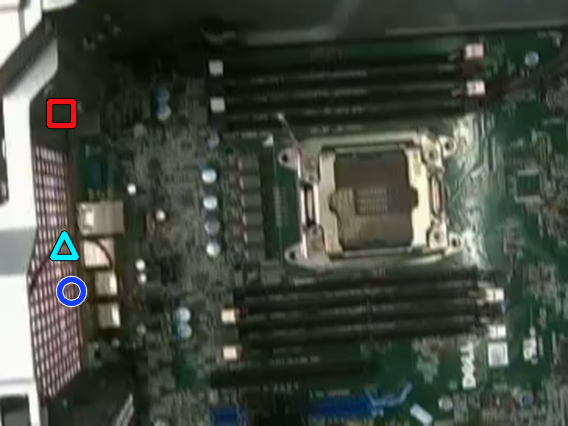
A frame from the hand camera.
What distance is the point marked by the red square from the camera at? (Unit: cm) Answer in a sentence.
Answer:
Along the camera's viewing axis, the point marked by the red square is 26.7 cm out.
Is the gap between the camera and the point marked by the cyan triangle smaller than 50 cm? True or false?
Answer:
True
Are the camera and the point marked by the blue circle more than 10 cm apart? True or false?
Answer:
True
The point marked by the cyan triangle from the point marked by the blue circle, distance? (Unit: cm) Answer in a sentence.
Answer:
The actual distance between the point marked by the cyan triangle and the point marked by the blue circle is close to 2.3 cm.
